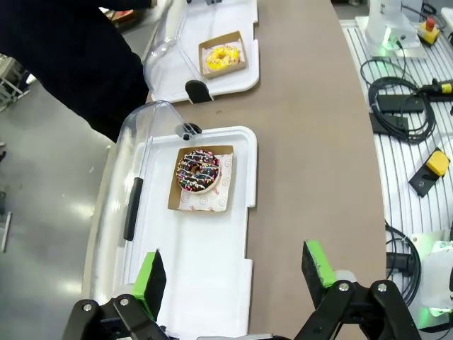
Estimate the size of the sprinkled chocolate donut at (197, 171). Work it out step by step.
Actual span ≈ 8.9 cm
Opposite edges: (193, 191), (203, 150)
Span in the image = √((203 − 193)² + (191 − 150)²) = 42 px
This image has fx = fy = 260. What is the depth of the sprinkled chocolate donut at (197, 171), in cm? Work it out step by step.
Depth = focal length × actual span / span in the image = 260 × 8.9 / 42 = 55.1 cm
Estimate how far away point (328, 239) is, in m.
0.436
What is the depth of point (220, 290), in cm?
44.7
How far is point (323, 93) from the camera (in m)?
0.551
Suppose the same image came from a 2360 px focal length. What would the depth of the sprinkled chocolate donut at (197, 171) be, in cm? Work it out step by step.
Depth = focal length × actual span / span in the image = 2360 × 8.9 / 42 = 500.1 cm
